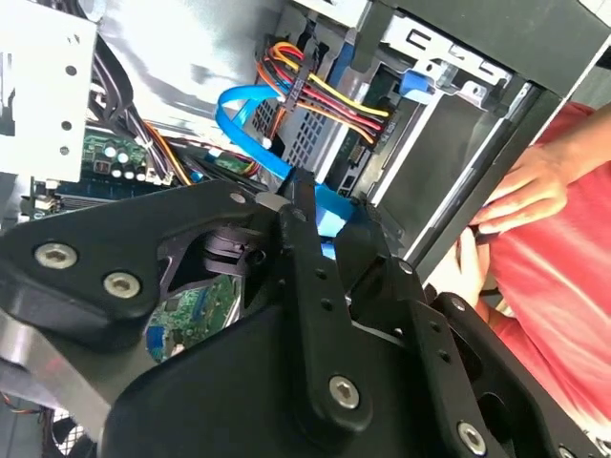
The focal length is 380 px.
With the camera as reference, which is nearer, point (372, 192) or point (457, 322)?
point (457, 322)

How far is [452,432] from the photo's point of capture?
2.55 inches

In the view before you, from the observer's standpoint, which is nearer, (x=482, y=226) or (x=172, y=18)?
(x=172, y=18)

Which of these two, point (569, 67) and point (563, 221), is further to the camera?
point (563, 221)

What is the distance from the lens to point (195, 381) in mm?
61

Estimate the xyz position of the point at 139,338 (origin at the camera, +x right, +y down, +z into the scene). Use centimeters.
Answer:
(-3.0, 2.0, 6.9)

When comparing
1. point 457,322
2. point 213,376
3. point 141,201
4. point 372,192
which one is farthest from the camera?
point 372,192

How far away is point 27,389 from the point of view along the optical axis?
71mm

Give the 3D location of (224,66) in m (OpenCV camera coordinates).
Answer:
(-0.062, -0.128, 0.299)

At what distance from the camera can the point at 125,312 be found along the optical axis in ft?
0.21

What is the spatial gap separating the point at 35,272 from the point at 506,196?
0.50m

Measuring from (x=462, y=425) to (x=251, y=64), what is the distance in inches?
11.75

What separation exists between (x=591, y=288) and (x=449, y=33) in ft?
2.03

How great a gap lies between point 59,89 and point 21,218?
9.16 inches

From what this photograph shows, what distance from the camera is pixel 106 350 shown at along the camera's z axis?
0.215 feet

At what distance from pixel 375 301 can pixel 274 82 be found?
0.12m

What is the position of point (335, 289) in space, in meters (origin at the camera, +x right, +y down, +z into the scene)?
(0.007, 0.014, 0.087)

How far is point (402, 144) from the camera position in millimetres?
210

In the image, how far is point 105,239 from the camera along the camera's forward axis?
0.245 feet

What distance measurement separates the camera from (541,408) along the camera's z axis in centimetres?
8.7

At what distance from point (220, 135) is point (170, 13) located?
93 millimetres

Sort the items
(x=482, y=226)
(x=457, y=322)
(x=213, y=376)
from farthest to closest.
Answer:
(x=482, y=226)
(x=457, y=322)
(x=213, y=376)

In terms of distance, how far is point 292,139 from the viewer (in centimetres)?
24.5
